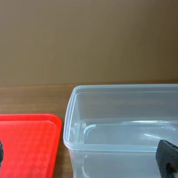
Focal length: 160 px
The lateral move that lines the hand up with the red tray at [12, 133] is 6 inches left.
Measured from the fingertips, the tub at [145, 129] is 13 inches away.
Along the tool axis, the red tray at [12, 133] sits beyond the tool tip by 9 inches.
